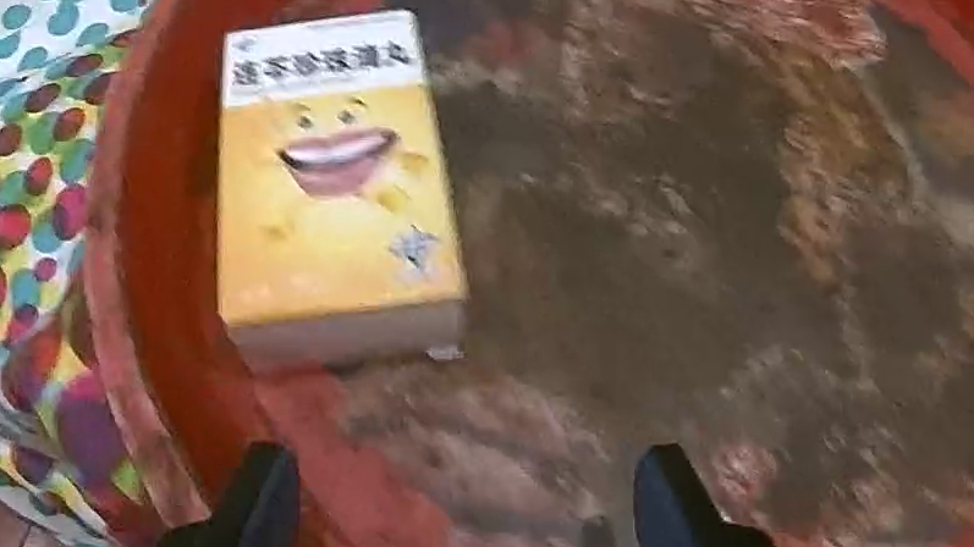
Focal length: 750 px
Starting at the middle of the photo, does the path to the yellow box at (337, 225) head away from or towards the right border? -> Away from
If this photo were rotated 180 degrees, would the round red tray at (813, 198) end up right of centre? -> No
